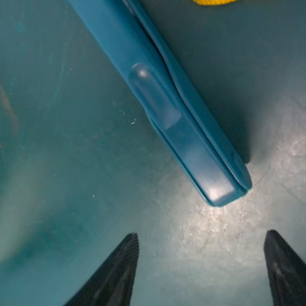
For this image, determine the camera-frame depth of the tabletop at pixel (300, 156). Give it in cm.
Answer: 10.3 centimetres.
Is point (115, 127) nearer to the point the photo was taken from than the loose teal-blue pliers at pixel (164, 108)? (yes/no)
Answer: No.
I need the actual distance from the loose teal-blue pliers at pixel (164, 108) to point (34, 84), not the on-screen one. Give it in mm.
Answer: 133 millimetres.
